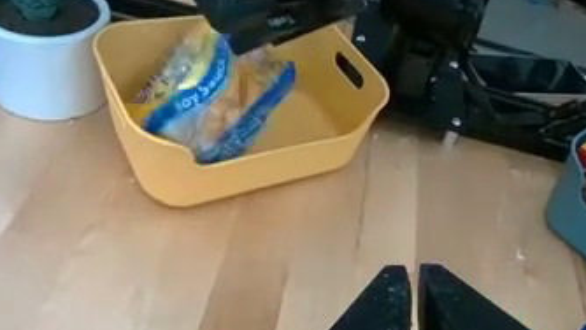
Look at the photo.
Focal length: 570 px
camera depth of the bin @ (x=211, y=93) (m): 0.428
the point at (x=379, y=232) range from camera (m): 0.457
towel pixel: Not in this picture.
